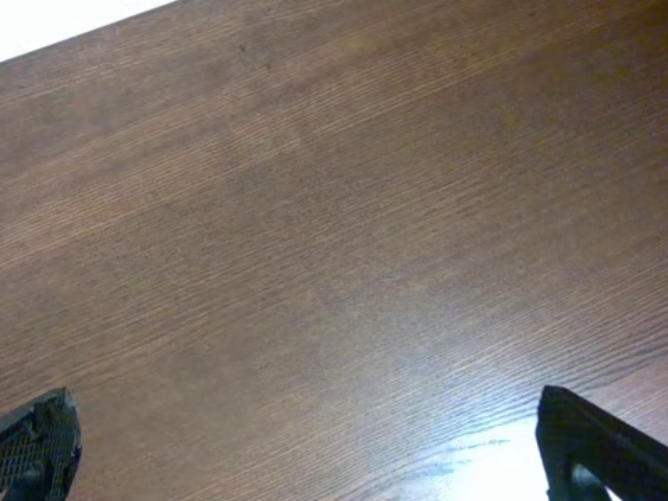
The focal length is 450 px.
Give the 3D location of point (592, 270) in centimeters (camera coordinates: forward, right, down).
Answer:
(38.8, 21.1, 1.7)

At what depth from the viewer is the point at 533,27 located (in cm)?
40.6

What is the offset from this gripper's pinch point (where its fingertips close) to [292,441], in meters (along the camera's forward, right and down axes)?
(0.235, -0.022, 0.106)

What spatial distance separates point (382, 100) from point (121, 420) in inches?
12.43

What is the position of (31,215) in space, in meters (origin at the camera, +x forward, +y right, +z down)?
(0.313, -0.223, -0.026)

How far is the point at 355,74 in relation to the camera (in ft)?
1.219

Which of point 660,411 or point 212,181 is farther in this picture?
point 660,411

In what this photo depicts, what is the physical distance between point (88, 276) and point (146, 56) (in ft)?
0.581

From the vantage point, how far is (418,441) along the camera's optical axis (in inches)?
13.63

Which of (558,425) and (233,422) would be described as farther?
(233,422)

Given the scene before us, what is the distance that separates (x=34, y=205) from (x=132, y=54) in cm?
13.9

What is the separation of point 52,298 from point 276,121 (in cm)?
21.4

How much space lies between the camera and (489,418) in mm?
358

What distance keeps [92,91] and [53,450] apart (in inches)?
12.82

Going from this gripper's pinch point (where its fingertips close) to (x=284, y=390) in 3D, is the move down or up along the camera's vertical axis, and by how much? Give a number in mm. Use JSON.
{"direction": "down", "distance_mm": 69}

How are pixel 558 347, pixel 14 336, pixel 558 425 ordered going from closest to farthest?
1. pixel 558 425
2. pixel 14 336
3. pixel 558 347

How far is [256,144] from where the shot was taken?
0.350 meters

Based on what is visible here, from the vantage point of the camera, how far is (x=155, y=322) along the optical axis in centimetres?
32.1

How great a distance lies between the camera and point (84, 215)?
0.320 m

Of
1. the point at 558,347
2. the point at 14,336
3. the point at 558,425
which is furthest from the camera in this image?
the point at 558,347

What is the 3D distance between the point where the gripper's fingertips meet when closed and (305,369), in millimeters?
249

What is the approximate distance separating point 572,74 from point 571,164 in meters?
0.082

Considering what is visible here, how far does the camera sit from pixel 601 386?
378 millimetres

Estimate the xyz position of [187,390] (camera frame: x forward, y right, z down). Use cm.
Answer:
(32.0, -10.7, 10.2)

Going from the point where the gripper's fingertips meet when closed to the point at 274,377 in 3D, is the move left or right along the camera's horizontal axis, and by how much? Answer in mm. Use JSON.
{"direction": "left", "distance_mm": 36}

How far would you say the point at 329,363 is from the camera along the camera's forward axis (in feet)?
1.117

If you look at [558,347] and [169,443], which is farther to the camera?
[558,347]
